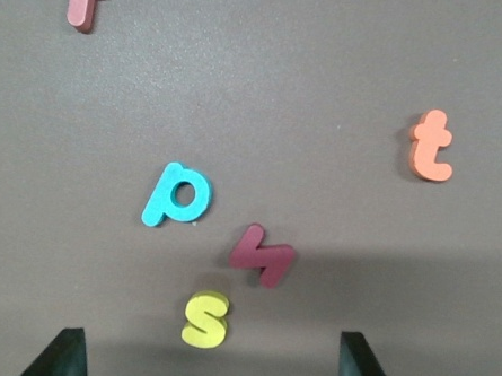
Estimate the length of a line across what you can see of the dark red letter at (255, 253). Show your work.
Real size ≈ 2.5 cm
Opposite edges: (238, 241), (284, 273)
Size in pixels = √((284 − 238)² + (273 − 241)²) = 56 px
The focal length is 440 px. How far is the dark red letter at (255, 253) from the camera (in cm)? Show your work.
Depth = focal length × real size / size in pixels = 440 × 2.5 / 56 = 19.6 cm
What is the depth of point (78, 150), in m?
0.21
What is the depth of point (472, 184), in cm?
20.0
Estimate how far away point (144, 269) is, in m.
0.21
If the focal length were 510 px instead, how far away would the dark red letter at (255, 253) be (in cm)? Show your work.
Depth = focal length × real size / size in pixels = 510 × 2.5 / 56 = 22.8 cm
